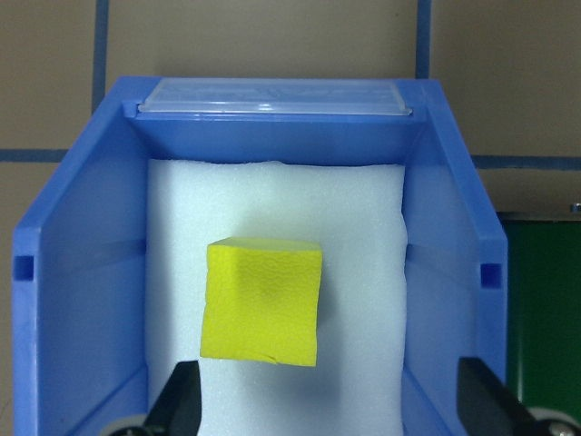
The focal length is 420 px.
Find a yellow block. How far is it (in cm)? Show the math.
Pixel: (264, 301)
Edges: (205, 297), (318, 304)
Size in the image = √((318 − 205)² + (304 − 297)²) = 113 px
True size ≈ 5.8 cm
Distance = focal length × true size ÷ size in the image = 420 × 5.8 ÷ 113 = 21.6 cm
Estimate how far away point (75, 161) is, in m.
0.205
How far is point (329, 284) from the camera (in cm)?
27.7
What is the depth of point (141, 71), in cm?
31.3
